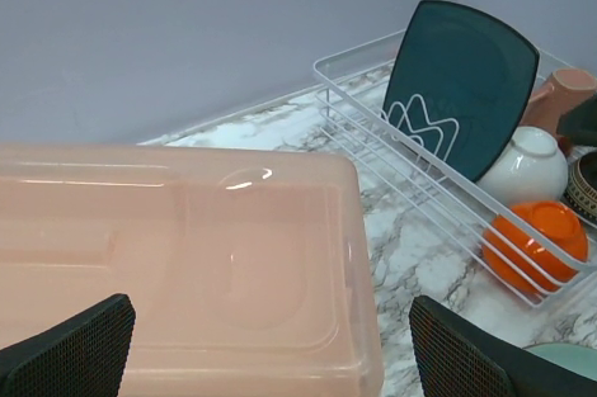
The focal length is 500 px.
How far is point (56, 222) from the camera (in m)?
0.32
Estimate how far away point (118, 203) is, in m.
0.33
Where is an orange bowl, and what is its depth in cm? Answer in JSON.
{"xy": [555, 220], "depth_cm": 51.2}
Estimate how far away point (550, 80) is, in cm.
61.7
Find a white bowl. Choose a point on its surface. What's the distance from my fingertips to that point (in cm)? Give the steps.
Where the fingertips would meet: at (270, 307), depth ≈ 14.9 cm
White bowl: at (530, 171), depth ≈ 57.4 cm
Ahead = object depth − fingertip depth = 57.4 − 14.9 = 42.5 cm
Right of the fingertips ≈ 28.3 cm
Down from the fingertips ≈ -10.3 cm
Straight-line distance = √(ahead² + right² + down²) = √(42.5² + 28.3² + (-10.3)²) = 52.1 cm
